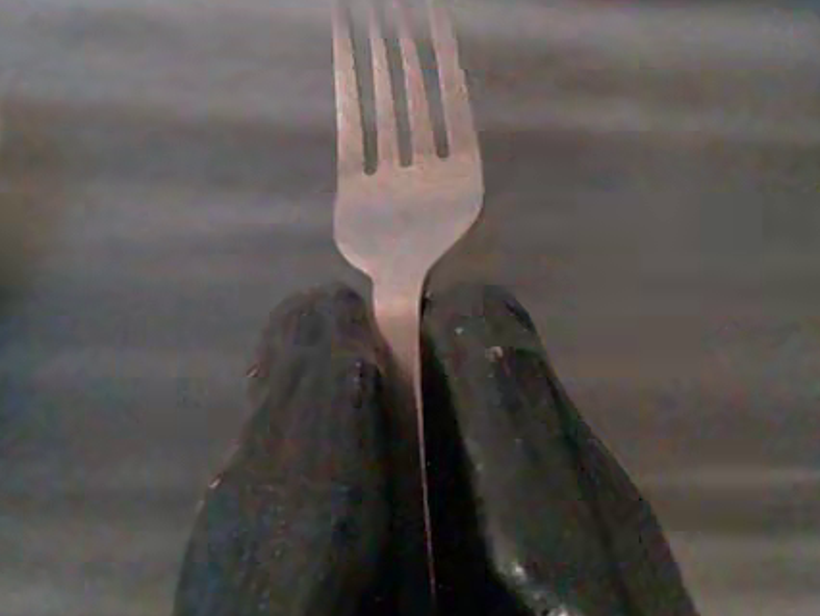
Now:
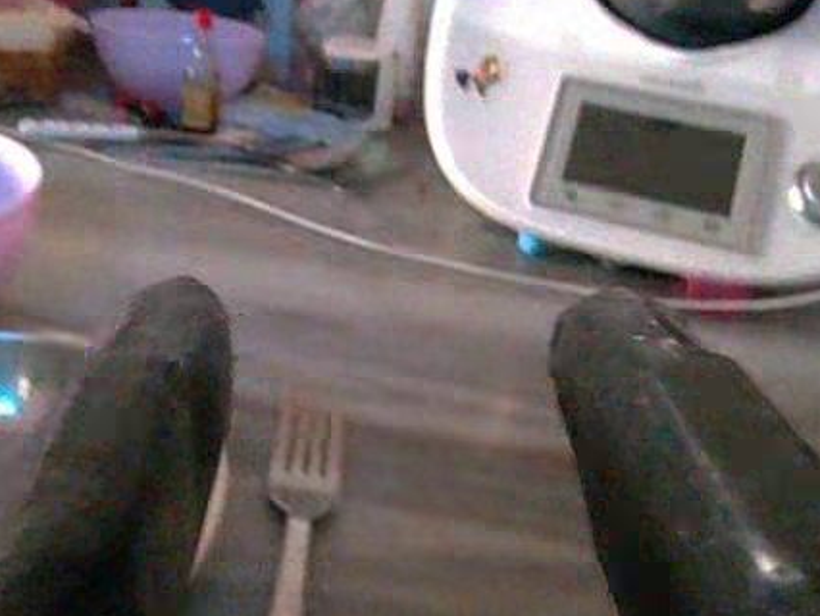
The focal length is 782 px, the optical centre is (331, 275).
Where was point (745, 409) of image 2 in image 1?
on the gripper
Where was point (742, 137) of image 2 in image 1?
out of view
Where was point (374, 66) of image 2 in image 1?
out of view
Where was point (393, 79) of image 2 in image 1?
out of view
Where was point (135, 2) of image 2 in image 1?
out of view
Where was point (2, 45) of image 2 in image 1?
out of view
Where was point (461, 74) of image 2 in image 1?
out of view
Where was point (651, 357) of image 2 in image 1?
on the gripper
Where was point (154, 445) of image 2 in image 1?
on the gripper
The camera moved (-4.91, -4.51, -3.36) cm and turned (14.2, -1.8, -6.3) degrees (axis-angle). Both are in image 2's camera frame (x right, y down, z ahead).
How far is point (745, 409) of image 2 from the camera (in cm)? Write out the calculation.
In image 1: it moves with the camera, so can't triangulate
Estimated depth ≈ 6.9 cm
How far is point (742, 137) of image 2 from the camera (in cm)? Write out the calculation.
In image 1: out of view, so can't triangulate
Estimated depth ≈ 40.5 cm
